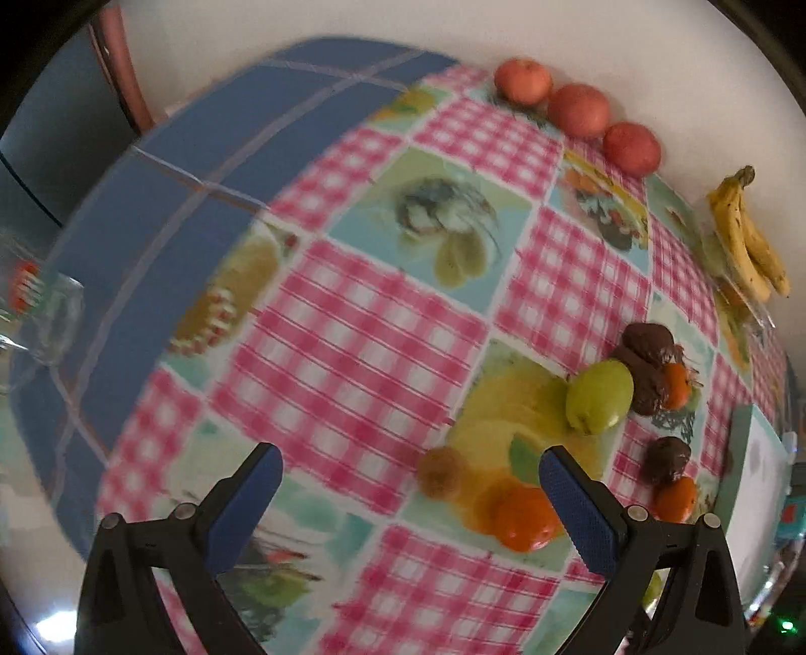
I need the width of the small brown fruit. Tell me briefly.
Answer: Close to 2.2 cm.
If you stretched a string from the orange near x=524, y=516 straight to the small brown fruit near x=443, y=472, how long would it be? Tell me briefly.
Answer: My estimate is 4.8 cm.
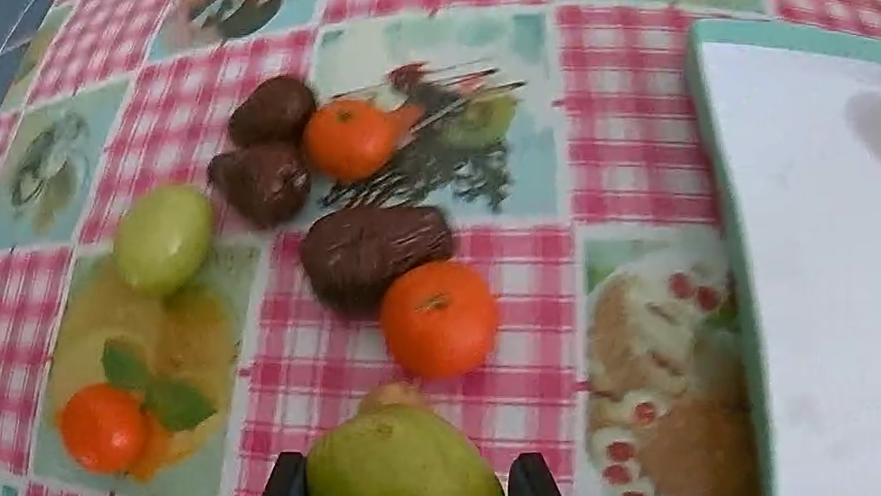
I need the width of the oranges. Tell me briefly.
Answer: Close to 3.8 cm.
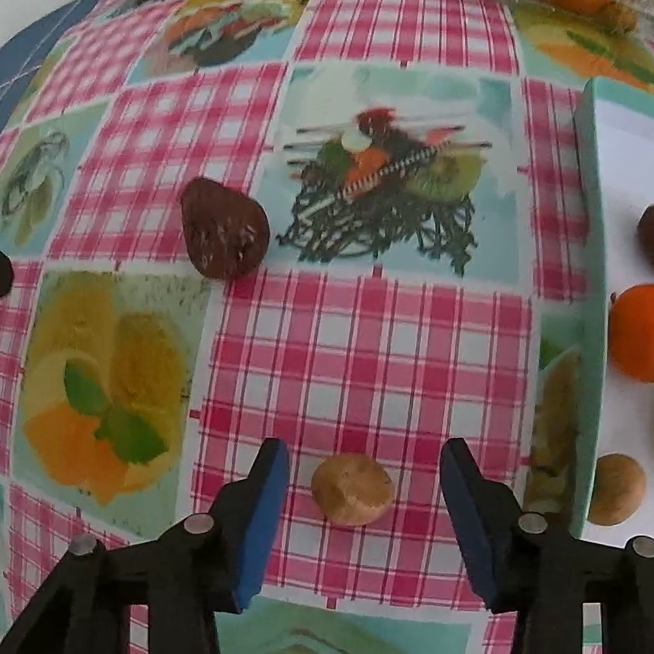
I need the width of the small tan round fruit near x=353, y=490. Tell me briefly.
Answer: Close to 2.7 cm.
